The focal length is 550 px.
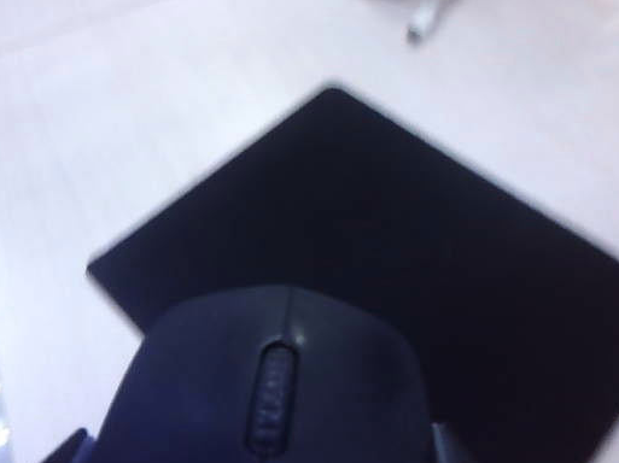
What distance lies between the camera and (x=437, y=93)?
0.327 m

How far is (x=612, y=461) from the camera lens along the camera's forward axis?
0.690ft

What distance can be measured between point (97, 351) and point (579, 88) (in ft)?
0.974

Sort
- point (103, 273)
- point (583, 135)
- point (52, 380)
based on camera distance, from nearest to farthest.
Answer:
1. point (52, 380)
2. point (103, 273)
3. point (583, 135)

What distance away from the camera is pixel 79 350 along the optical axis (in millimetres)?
253

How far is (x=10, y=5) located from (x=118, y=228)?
24.9 cm

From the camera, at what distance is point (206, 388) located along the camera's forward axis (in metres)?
0.092

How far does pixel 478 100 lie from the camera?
321 mm

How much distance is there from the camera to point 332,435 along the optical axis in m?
0.089

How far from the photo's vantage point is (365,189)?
289mm

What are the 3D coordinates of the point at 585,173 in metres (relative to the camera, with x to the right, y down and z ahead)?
(0.144, -0.030, 0.286)

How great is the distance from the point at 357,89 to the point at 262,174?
0.085 m

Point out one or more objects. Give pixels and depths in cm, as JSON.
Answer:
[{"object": "black mouse", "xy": [267, 412], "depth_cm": 8.8}]

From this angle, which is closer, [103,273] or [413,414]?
[413,414]

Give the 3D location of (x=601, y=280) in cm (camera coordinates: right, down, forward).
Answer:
(13.2, 2.2, 25.0)

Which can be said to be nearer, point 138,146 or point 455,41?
point 138,146

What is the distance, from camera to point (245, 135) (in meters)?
0.320
